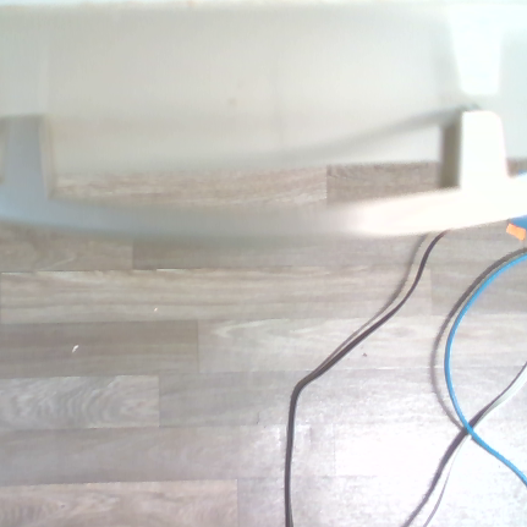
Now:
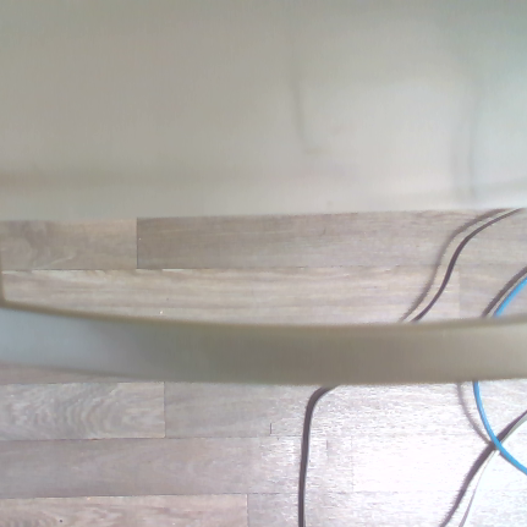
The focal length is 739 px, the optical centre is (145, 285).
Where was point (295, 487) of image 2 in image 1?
[281, 472]
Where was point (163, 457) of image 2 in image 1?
[158, 445]
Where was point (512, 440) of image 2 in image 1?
[483, 426]
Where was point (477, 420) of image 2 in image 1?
[450, 407]
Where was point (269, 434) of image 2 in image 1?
[257, 423]
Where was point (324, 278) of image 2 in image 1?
[306, 276]
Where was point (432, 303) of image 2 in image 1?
[405, 299]
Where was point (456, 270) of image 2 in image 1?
[428, 268]
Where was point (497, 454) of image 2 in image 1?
[469, 439]
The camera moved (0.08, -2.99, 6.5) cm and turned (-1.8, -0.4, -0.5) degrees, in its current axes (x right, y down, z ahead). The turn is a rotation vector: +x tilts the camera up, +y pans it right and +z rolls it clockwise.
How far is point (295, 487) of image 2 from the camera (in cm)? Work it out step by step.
In image 1: (281, 472)
Lens distortion: small
Without the rotation = (281, 472) rotated by (1.8, 0.4, 0.5) degrees = (284, 449)
Parallax in y = 449 - 487 = -38 px
Pixels from centre = 449 - 285 = 164 px
Depth = (focal length * move down - pixels from centre * move ahead) / parallax = (739 * (-2.99) - 164 * 6.5) / (-38) = (-2209.61 - 1066) / (-38) = -3275.61 / (-38) = 86.2 cm
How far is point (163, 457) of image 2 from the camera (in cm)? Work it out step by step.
In image 1: (158, 445)
Lens distortion: small
Without the rotation = (158, 445) rotated by (1.8, 0.4, 0.5) degrees = (162, 421)
Parallax in y = 421 - 457 = -36 px
Pixels from centre = 421 - 285 = 136 px
Depth = (focal length * move down - pixels from centre * move ahead) / parallax = (739 * (-2.99) - 136 * 6.5) / (-36) = (-2209.61 - 884) / (-36) = -3093.61 / (-36) = 85.9 cm
